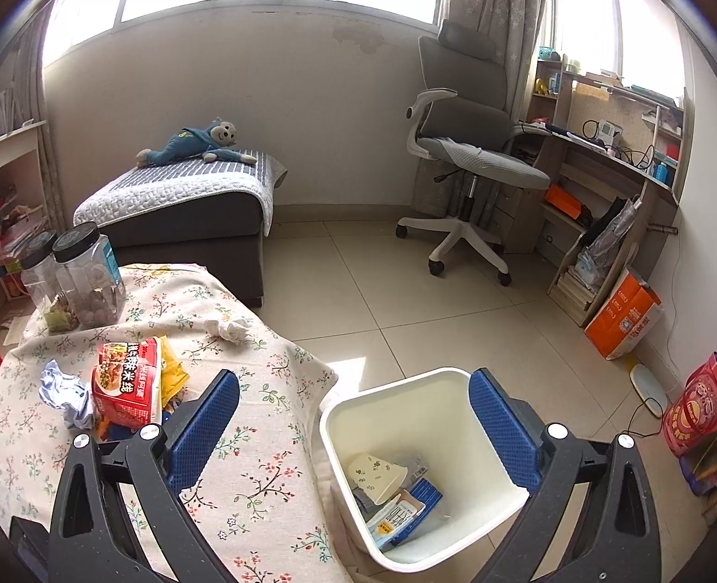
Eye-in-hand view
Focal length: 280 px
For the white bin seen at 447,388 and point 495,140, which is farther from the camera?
Point 495,140
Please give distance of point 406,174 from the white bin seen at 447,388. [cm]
122.6 centimetres
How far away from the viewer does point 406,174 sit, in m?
1.350 metres
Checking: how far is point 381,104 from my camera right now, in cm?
109.2 centimetres
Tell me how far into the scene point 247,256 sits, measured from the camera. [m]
0.685 metres
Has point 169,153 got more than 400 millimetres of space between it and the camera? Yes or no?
Yes
